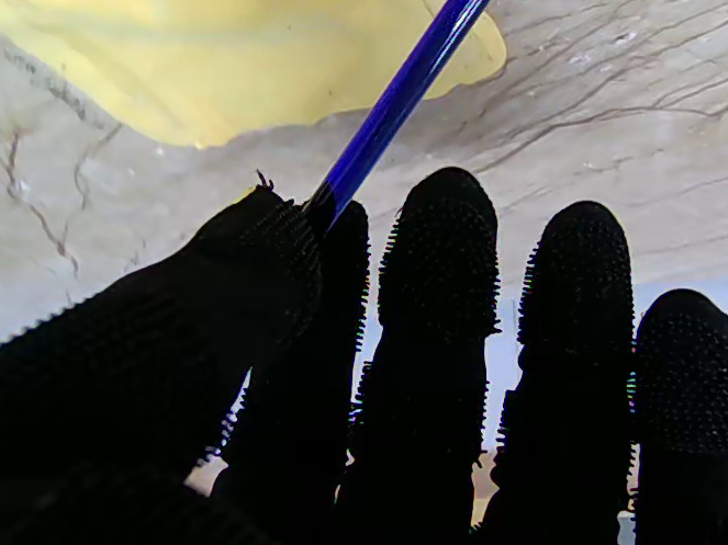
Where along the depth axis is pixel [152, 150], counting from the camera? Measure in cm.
Around 25.5 cm
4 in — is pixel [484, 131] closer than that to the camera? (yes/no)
No
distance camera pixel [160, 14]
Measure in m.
Around 0.178 m
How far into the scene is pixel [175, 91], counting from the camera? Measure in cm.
Around 21.3 cm
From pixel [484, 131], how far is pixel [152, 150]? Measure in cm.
Around 13.8 cm
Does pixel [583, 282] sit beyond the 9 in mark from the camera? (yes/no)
No
